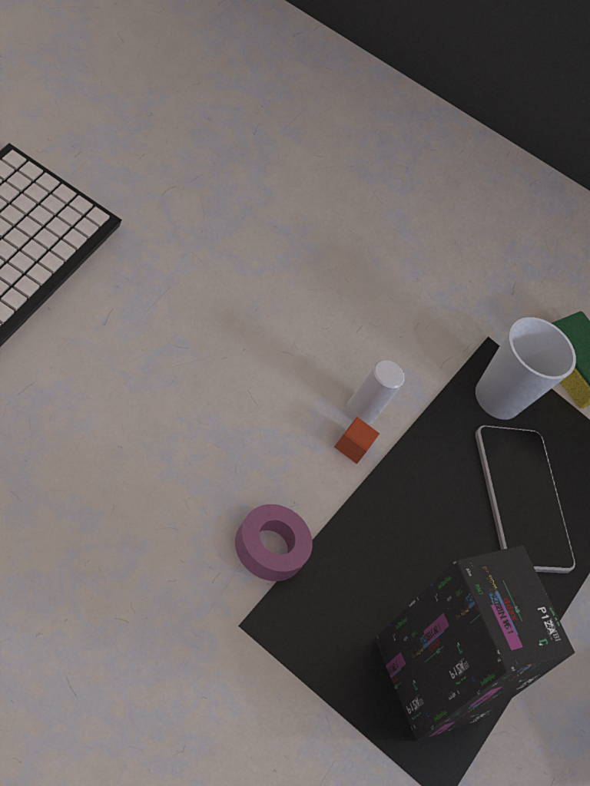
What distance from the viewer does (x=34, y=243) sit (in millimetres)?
1119

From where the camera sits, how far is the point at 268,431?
3.671 ft

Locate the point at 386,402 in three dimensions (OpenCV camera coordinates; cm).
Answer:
(8.3, 0.9, 113.4)

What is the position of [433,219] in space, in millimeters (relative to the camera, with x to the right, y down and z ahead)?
(150, -188, 1354)

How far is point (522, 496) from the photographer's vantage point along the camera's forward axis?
3.839ft

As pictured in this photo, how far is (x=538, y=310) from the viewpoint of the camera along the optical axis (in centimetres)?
133.4

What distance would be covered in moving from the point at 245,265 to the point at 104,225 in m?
0.144

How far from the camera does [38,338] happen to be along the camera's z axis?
3.563 ft

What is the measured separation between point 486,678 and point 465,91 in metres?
0.788

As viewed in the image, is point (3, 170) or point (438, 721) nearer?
point (438, 721)

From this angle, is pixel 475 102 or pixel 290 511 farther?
pixel 475 102

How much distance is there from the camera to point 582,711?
1075 mm

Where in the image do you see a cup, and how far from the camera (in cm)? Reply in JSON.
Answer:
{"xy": [515, 378], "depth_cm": 116.7}

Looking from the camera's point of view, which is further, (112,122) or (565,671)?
(112,122)

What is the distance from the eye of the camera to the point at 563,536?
1161mm

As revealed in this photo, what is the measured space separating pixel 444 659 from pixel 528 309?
49.6cm

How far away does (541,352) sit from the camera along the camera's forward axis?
121.3cm

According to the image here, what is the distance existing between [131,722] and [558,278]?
0.713 m
